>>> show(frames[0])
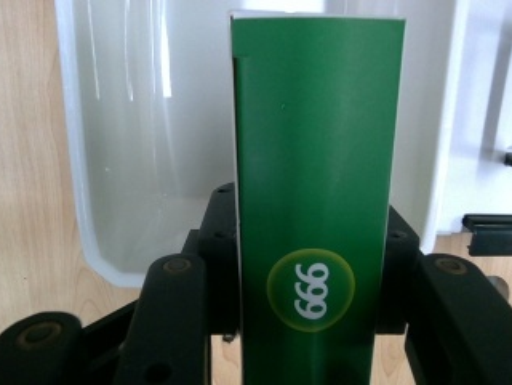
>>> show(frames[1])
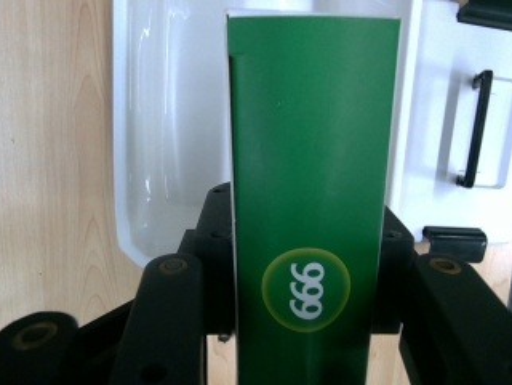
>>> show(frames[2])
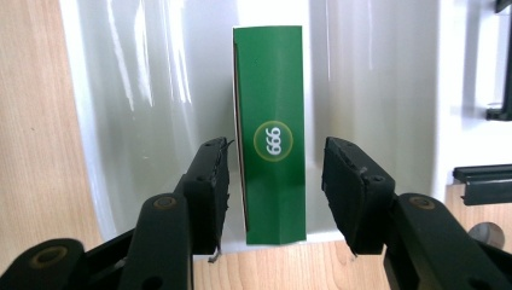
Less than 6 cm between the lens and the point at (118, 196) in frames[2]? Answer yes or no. no
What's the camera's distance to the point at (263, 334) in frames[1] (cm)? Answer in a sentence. The camera is 7.4 cm from the point at (263, 334) in frames[1].
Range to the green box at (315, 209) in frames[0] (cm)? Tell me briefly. Roughly 6.7 cm from the viewpoint.
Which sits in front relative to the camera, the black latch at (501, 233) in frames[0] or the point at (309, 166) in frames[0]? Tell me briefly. The point at (309, 166) in frames[0], it seems.
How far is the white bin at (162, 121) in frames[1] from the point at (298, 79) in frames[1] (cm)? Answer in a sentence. I'd say 27.4 cm.
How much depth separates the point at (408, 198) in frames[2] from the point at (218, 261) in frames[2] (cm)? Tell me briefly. 19.7 cm more distance.
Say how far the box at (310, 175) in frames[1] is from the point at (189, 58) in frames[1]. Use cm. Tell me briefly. Close to 27.8 cm.
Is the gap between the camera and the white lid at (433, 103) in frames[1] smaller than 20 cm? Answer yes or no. no
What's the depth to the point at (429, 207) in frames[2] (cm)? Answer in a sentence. That's 6.7 cm.
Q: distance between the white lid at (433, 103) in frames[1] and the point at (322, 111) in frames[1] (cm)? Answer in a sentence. That's roughly 31.4 cm.
